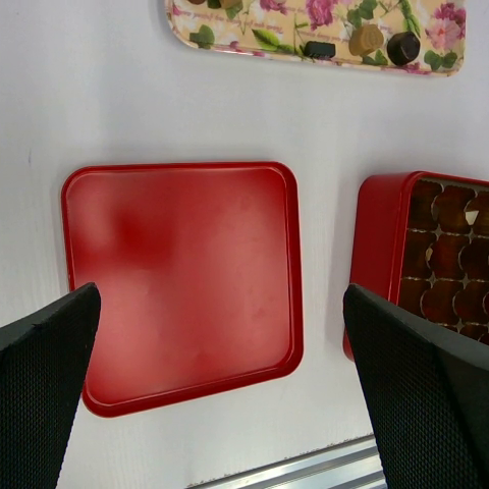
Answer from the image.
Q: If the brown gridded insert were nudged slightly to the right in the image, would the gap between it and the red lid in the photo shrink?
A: no
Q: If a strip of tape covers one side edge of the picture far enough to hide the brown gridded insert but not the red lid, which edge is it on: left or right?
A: right
